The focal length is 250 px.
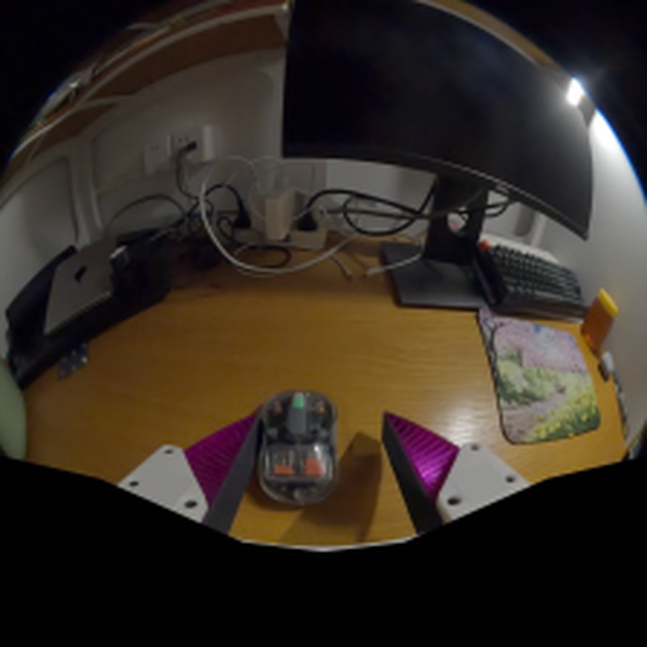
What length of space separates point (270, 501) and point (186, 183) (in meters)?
0.608

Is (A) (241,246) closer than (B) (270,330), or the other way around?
(B) (270,330)

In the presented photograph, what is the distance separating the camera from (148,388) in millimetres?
214

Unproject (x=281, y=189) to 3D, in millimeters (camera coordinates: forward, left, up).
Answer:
(380, 71, 224)

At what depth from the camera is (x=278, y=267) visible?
395 millimetres

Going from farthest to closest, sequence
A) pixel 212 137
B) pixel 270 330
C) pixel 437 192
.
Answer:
pixel 212 137 → pixel 437 192 → pixel 270 330

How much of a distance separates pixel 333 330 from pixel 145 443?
239mm

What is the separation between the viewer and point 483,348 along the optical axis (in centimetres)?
28.0

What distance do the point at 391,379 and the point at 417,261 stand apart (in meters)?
0.250

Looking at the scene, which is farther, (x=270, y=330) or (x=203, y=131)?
(x=203, y=131)

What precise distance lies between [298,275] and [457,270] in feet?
0.911

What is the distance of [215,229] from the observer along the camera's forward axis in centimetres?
45.5

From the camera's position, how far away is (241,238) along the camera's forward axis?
43.9cm

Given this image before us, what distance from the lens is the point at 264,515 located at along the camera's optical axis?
142 mm

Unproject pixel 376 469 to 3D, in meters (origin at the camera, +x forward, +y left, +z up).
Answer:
(0.176, -0.043, -0.118)

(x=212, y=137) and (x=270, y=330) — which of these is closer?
(x=270, y=330)

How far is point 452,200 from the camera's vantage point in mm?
325

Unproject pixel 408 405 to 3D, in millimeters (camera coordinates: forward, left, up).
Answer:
(221, -80, -79)

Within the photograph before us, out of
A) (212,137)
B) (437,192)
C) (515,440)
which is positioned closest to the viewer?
(515,440)

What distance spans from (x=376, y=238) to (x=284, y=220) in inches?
8.10

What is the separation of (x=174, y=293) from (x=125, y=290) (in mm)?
84

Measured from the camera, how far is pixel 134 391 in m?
0.207

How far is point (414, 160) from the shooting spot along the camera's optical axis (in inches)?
8.83
